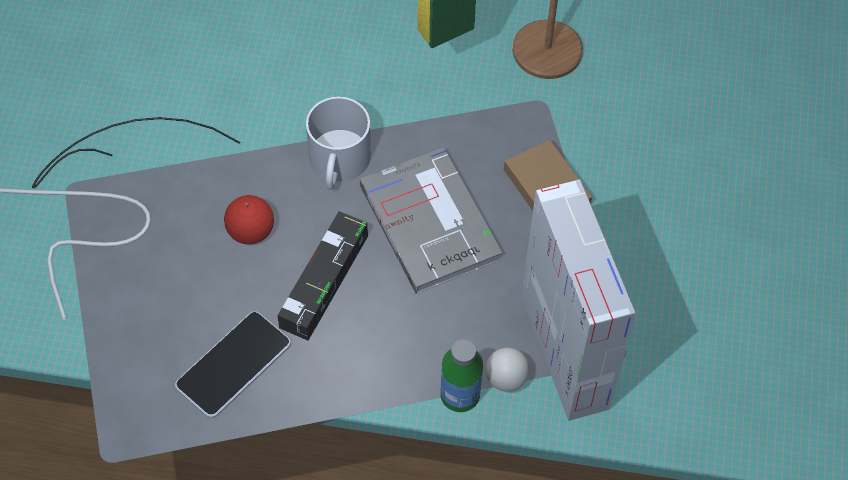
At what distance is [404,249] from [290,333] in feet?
0.63

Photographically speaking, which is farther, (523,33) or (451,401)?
(523,33)

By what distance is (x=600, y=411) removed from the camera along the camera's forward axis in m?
2.10

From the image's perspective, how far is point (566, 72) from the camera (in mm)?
2362

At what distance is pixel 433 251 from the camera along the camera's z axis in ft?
7.20

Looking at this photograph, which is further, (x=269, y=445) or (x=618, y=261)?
(x=269, y=445)

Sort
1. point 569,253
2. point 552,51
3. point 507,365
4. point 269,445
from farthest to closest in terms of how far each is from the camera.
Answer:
point 269,445
point 552,51
point 507,365
point 569,253

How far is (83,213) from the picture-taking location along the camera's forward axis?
2.24 meters

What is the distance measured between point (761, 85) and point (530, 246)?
528 millimetres

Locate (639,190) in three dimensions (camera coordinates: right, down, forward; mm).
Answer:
(302, -69, 2274)

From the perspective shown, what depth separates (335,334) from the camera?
2152mm

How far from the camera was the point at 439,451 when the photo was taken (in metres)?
2.74

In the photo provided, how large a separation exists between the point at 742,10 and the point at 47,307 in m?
1.11

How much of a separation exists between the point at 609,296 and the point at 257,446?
3.375ft

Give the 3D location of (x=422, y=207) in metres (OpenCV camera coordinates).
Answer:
(-0.002, -0.045, 2.230)

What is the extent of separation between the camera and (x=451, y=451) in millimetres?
2738

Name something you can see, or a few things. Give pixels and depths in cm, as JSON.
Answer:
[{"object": "mug", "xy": [338, 139], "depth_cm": 230.4}, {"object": "ball", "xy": [507, 369], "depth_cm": 207.0}]

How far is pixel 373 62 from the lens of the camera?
2379mm
